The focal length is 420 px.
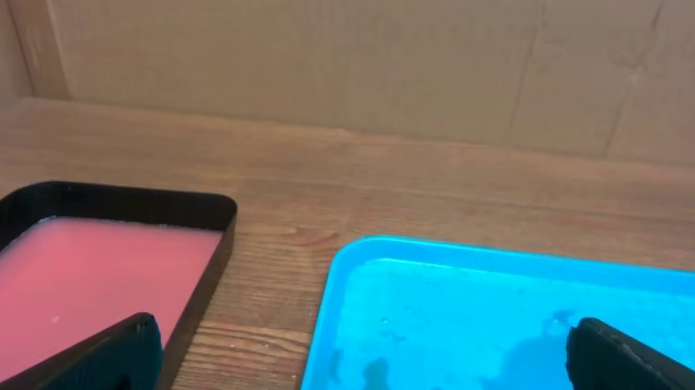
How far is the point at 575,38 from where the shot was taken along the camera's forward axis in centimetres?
52.2

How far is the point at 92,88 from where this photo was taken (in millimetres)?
640

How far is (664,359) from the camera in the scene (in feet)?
0.230

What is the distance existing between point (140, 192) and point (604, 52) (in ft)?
1.857

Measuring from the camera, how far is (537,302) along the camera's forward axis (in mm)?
333

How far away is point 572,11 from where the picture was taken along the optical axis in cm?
50.8

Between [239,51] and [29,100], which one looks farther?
[29,100]

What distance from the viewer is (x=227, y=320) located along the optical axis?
12.11 inches

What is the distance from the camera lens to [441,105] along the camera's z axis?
0.588 meters

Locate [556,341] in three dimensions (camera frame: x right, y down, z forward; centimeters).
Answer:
(15.2, 10.6, 29.9)

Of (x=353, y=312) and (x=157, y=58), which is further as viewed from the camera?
(x=157, y=58)

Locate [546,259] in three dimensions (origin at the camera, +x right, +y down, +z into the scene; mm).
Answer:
(174, 57, 361)

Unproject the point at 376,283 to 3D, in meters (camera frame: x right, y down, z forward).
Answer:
(0.024, 0.071, 0.342)

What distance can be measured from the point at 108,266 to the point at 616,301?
1.355 feet

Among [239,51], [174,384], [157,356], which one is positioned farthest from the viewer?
[239,51]

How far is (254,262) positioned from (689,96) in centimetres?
59.6

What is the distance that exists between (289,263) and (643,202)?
421 millimetres

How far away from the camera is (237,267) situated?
35.5 centimetres

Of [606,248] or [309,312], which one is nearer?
[309,312]

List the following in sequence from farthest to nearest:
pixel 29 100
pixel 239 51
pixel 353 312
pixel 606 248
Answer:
pixel 29 100
pixel 239 51
pixel 606 248
pixel 353 312

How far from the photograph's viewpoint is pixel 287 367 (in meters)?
0.277

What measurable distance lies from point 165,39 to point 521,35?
48.1cm

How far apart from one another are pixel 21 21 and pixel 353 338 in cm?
65.2
